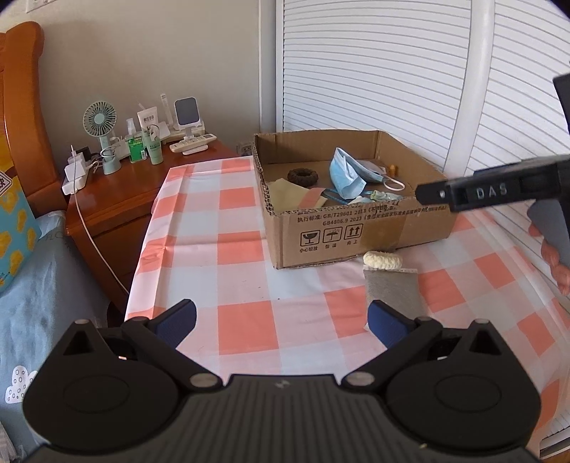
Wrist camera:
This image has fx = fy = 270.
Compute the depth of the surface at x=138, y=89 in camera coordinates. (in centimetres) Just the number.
68.5

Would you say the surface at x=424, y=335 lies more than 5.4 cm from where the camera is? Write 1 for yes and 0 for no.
1

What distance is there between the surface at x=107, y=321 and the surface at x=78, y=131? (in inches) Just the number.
23.9

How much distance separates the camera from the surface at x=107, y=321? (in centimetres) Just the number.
58.2

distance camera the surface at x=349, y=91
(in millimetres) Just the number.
665

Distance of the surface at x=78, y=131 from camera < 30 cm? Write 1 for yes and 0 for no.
0

